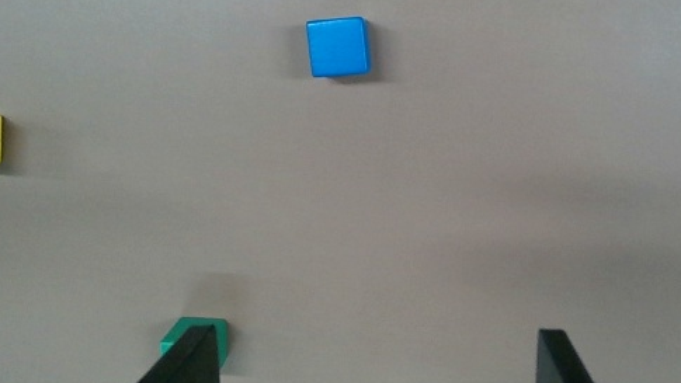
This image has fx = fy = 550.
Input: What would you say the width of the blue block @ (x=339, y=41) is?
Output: I'd estimate 5.2 cm.
